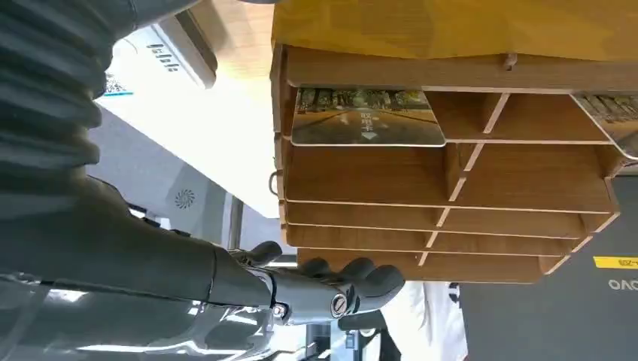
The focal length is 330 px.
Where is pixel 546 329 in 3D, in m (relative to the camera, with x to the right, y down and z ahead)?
(0.229, 0.147, 0.324)

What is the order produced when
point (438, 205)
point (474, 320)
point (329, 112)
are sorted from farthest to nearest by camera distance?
point (474, 320) > point (438, 205) > point (329, 112)

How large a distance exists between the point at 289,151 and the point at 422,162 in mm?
87

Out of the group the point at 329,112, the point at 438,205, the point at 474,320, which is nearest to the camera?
the point at 329,112

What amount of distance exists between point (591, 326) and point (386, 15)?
37.4cm

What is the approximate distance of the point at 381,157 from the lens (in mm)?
210

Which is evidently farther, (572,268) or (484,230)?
(572,268)

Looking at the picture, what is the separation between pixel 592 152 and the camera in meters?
0.218

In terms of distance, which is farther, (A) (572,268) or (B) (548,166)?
(A) (572,268)

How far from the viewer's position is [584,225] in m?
0.219

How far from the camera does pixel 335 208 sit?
0.216 metres

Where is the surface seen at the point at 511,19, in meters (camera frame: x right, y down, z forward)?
(0.085, -0.072, 0.142)

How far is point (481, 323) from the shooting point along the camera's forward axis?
0.332 m

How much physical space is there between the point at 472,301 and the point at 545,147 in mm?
195

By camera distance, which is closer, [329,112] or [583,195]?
[329,112]

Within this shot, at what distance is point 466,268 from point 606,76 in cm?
16.3

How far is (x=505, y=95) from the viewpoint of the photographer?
0.143 meters

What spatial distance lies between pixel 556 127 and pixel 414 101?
8.4cm

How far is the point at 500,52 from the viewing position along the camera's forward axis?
14.1 centimetres

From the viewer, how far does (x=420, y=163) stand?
0.209 metres

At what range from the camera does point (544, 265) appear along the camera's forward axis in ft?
0.829

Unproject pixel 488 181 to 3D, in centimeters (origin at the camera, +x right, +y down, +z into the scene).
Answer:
(10.8, -0.1, 20.6)

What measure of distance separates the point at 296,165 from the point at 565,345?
0.327 m
